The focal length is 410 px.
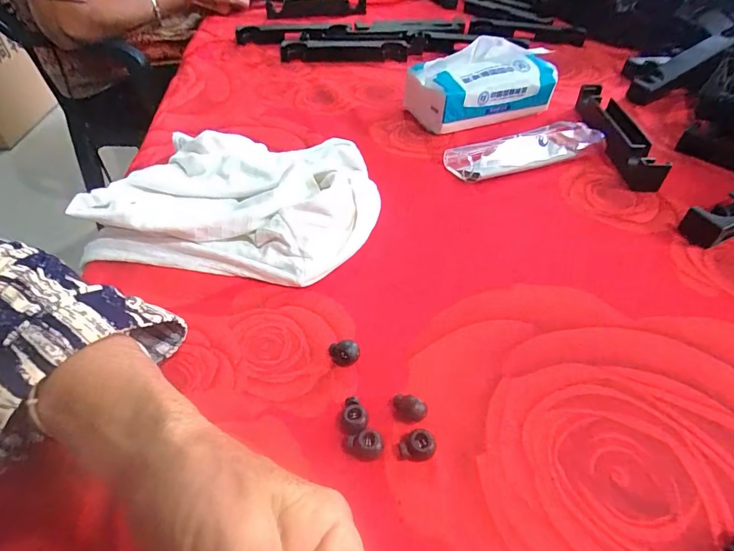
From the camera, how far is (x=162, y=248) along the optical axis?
1.048ft

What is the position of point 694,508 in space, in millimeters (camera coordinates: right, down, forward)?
(161, 114, 202)

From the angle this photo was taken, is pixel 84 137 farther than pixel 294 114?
Yes

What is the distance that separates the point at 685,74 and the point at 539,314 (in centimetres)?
45.3

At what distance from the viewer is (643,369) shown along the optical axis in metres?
0.26

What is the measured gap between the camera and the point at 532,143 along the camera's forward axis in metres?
0.40

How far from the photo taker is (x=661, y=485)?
21.0 cm

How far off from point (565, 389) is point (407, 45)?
58.5 centimetres

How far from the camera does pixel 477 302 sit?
0.30 metres

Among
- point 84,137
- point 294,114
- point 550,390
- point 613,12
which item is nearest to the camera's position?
point 550,390

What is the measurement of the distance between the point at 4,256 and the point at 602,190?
46.1cm

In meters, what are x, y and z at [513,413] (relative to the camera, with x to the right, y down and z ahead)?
(0.085, 0.080, 0.239)

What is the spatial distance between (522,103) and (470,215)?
7.79 inches

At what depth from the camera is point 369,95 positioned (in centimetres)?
55.2

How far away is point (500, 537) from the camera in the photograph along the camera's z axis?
0.642 feet

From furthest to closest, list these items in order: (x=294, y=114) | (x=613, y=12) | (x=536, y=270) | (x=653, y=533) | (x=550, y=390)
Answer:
(x=613, y=12) → (x=294, y=114) → (x=536, y=270) → (x=550, y=390) → (x=653, y=533)

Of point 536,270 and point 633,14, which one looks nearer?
point 536,270

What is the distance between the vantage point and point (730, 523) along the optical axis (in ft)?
0.65

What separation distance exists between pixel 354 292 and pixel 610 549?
20.6 cm

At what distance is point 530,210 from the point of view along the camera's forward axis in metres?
0.37

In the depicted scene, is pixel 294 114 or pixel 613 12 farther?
pixel 613 12

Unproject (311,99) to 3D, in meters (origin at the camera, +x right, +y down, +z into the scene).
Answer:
(-0.072, -0.229, 0.539)

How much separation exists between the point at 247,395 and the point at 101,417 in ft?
0.26
